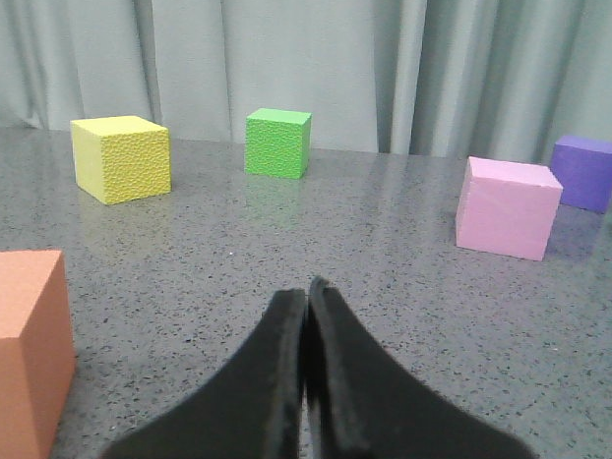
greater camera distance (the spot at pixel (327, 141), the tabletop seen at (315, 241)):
The spot at pixel (327, 141).
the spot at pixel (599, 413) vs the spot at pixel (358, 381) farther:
The spot at pixel (599, 413).
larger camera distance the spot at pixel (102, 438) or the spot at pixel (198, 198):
The spot at pixel (198, 198).
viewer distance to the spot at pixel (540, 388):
9.4 inches.
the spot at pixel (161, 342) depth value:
9.8 inches.
